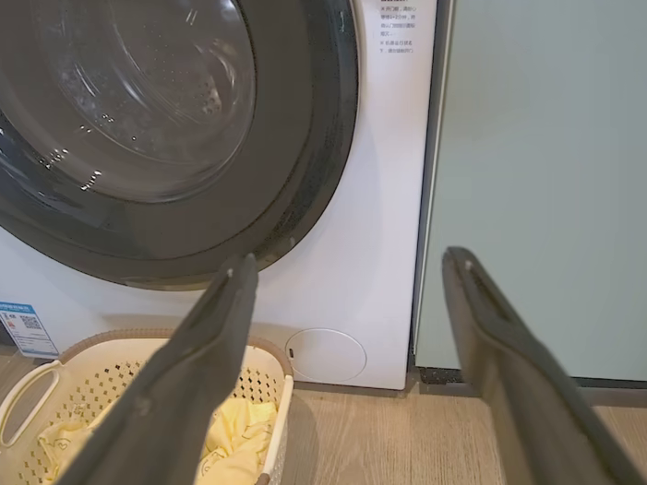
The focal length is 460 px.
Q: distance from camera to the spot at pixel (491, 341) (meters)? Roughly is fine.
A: About 0.07m.
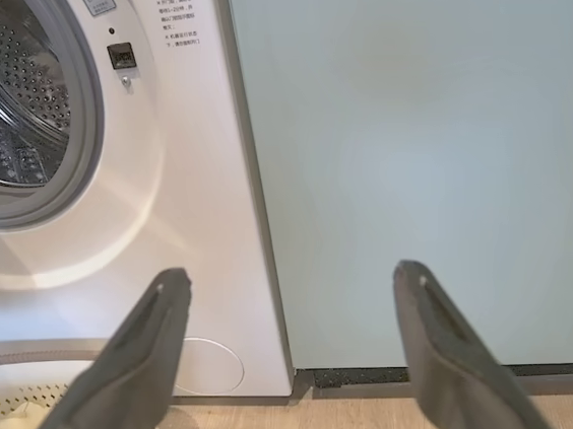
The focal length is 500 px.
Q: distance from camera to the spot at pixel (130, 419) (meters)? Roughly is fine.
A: About 0.08m.
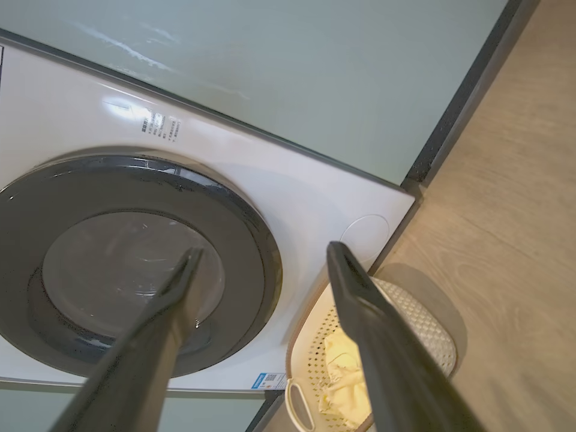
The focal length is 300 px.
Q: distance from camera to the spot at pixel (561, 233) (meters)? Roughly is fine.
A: About 0.40m.
